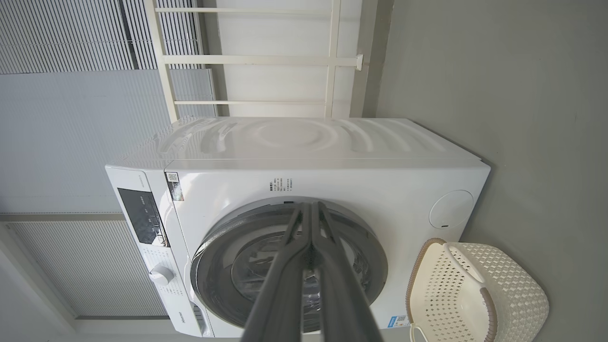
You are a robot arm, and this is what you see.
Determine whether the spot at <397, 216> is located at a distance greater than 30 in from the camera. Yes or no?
no
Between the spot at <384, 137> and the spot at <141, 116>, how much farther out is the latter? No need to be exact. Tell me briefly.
The spot at <141, 116> is farther by 22 in.
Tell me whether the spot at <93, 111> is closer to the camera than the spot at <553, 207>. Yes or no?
no
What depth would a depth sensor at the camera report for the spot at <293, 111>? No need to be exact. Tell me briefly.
43 in from the camera.
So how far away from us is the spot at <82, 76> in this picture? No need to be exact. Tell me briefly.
I'd say 40 in.
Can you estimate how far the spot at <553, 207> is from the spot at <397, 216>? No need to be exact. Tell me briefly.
Roughly 10 in in a straight line.
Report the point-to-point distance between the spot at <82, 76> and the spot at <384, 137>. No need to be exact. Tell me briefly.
About 52 in apart.
